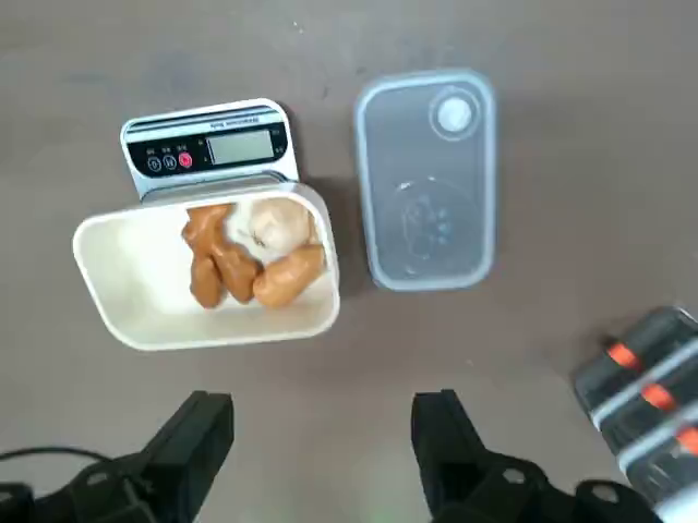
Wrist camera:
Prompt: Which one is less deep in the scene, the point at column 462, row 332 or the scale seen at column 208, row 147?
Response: the scale seen at column 208, row 147

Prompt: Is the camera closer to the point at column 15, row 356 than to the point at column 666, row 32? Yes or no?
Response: no

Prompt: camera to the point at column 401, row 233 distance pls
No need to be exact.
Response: 39 cm

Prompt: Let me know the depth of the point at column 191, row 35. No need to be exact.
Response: 33 cm

